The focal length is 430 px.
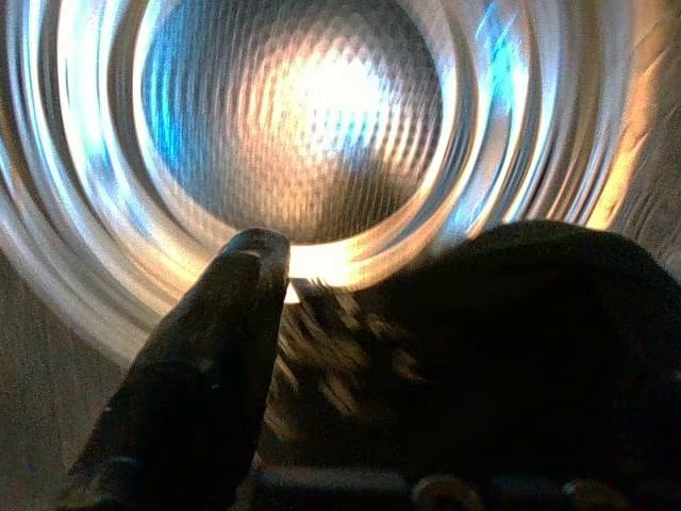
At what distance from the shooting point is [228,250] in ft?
0.29

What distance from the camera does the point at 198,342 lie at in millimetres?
55

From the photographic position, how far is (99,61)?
1.333ft

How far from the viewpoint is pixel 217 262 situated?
0.07m

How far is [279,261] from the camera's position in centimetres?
8.2

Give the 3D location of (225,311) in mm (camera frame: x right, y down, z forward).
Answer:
(-16, 8, 60)

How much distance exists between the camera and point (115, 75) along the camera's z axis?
0.41 meters

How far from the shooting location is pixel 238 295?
2.49 inches

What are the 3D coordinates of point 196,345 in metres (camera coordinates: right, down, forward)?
(-0.018, 0.012, 0.054)

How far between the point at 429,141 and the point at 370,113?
0.228 ft

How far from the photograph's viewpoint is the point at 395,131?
1.416ft

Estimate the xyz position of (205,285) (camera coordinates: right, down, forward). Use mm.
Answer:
(-20, 5, 65)

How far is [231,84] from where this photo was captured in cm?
41.5
